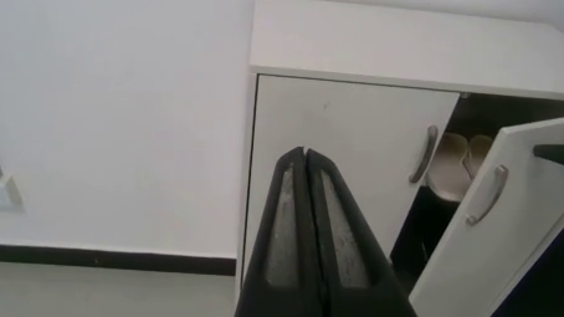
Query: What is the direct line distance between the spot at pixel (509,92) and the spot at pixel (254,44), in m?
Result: 0.309
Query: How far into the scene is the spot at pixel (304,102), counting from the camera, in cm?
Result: 49.0
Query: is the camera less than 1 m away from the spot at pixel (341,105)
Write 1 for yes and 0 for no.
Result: 1
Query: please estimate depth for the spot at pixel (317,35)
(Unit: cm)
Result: 55.4
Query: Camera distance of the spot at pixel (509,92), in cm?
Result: 49.0
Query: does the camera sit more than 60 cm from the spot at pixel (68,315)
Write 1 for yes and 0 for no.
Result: 1
